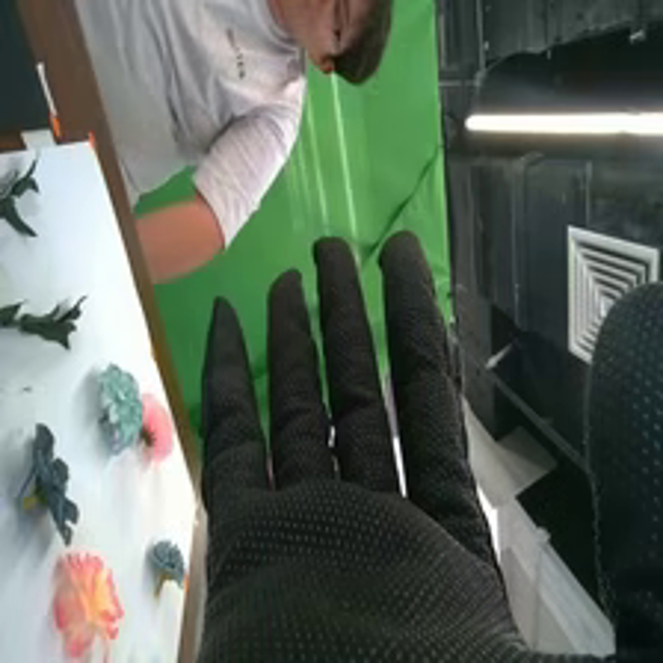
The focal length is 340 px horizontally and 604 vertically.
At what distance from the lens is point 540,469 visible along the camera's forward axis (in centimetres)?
291.4

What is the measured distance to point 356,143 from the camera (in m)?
1.469

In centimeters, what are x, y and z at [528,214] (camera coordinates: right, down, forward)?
(123.7, -41.2, 212.0)

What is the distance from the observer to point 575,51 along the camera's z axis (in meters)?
1.749

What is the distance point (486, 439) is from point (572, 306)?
5.225 feet

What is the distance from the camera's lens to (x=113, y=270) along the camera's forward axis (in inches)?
14.39

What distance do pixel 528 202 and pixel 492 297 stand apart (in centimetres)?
54.2

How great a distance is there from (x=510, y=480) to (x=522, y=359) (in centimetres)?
70.9

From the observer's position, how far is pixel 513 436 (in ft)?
10.580

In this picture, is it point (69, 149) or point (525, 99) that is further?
point (525, 99)

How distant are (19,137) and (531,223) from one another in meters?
2.395

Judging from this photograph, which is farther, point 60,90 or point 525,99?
point 525,99

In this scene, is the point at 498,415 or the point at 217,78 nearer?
the point at 217,78

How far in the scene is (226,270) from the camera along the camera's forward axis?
121.2 centimetres

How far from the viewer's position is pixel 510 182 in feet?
7.223

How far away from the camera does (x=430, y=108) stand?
1.483m

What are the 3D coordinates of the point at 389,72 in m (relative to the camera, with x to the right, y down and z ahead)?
(0.235, -0.620, 1.431)

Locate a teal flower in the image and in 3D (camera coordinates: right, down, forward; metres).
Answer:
[119,406], at (-0.181, 0.037, 0.281)
